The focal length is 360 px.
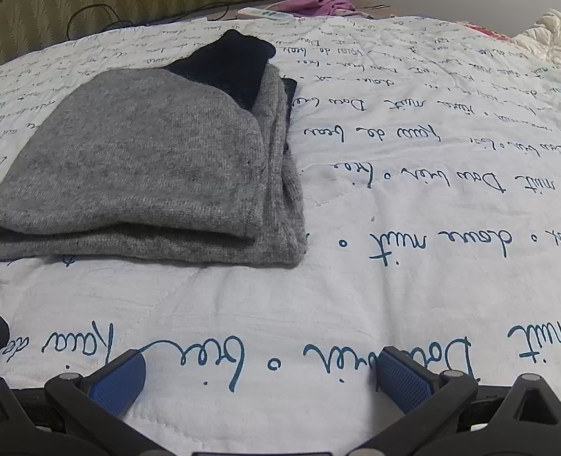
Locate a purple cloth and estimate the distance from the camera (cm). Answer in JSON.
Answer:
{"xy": [325, 3], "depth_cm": 89.8}

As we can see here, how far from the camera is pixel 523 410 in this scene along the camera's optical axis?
0.069 meters

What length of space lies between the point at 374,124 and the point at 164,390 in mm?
253

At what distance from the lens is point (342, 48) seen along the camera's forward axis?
0.479 metres

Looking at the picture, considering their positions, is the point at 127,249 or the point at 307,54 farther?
the point at 307,54

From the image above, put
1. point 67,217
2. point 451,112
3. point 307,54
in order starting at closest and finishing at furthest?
point 67,217
point 451,112
point 307,54

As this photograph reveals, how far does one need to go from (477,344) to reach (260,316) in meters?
0.097

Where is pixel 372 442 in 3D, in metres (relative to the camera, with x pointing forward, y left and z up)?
(0.059, -0.018, -0.040)

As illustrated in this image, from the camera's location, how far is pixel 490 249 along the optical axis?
17.4cm

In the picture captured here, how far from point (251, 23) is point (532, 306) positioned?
0.699 m

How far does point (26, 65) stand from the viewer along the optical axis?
576mm

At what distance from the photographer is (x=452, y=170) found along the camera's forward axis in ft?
0.765

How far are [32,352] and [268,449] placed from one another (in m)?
0.114

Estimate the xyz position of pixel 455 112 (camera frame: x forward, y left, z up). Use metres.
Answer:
(0.314, -0.172, 0.118)

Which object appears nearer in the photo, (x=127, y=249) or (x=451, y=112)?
(x=127, y=249)

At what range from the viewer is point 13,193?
176mm

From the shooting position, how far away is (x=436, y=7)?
62.78 inches

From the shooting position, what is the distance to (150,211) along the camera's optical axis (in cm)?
15.6
